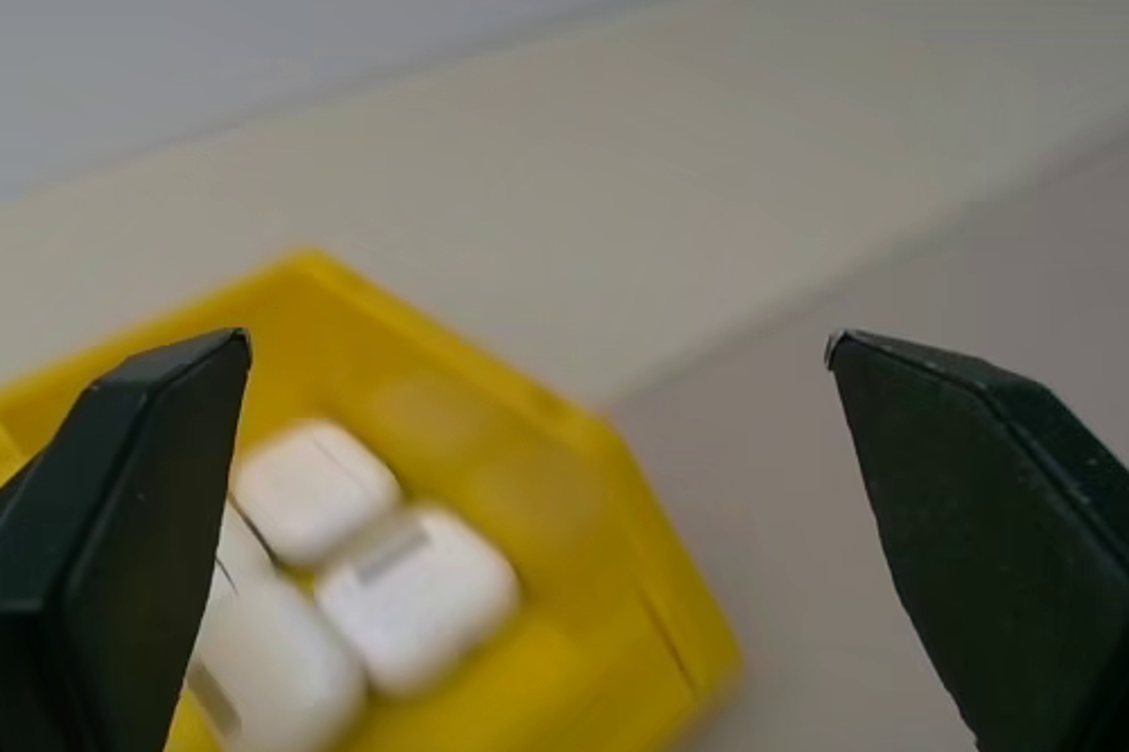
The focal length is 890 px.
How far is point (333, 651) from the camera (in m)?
0.224
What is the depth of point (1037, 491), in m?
0.069
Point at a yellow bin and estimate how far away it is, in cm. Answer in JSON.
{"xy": [617, 653], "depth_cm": 20.9}
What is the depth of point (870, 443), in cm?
9.5
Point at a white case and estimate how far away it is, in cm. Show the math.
Position in the image: (425, 590)
Endpoints: (353, 646), (488, 544)
Size in pixels = √((488 − 353)² + (646 − 544)²) = 169 px
Physical size ≈ 4.6 cm
Depth = focal length × physical size ÷ size in pixels = 890 × 4.6 ÷ 169 = 24.2 cm
